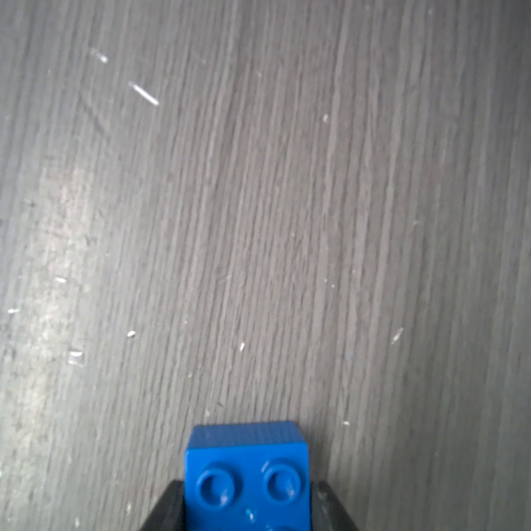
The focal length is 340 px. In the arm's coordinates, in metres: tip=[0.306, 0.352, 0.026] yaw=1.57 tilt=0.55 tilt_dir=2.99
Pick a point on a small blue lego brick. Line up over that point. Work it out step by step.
Small blue lego brick: pixel (248, 514)
Spot straight below the gripper: (261, 497)
Gap right in the image ≈ -0.004 m
Gap up in the image ≈ 0.001 m
Image right, in the arm's axes = (cos(yaw), sin(yaw)) = (cos(1.57), sin(1.57)) = (0.001, 1.000)
Image up, in the arm's axes = (-sin(yaw), cos(yaw)) = (-1.000, 0.001)
Move = gap right * image right + gap up * image up = -0.004 * (0.001, 1.000) + 0.001 * (-1.000, 0.001) = (-0.001, -0.004) m
Goal = tip + move = (0.306, 0.352) + (-0.001, -0.004) = (0.305, 0.348) m
Distance to move = sqrt((-0.001)^2 + (-0.004)^2) = 0.004 m
Lined up before the move (within 0.02 m)? 0.004 < 0.02, so yes
